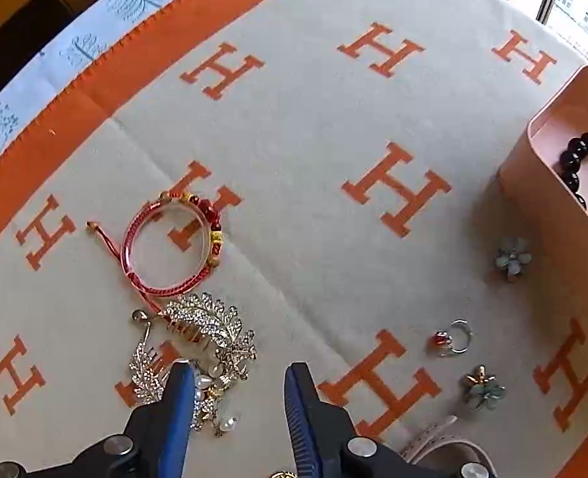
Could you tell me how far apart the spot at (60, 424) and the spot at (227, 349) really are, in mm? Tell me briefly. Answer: 125 mm or so.
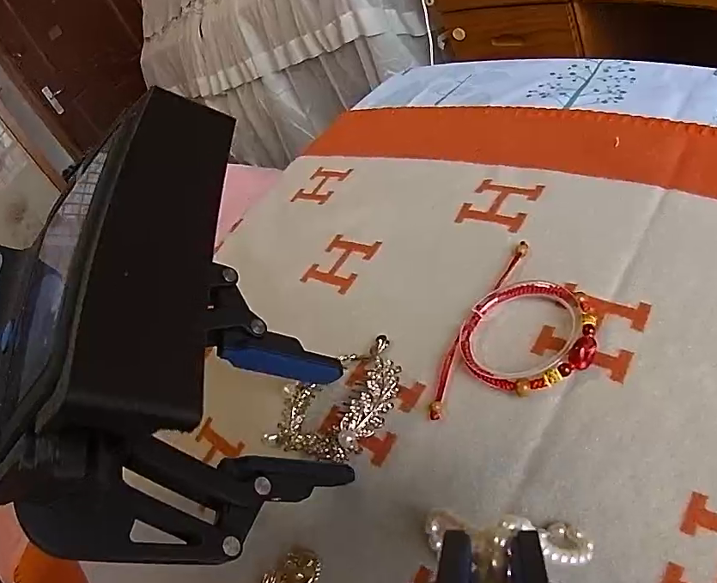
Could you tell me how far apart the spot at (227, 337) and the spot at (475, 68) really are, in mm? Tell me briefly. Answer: 392 mm or so.
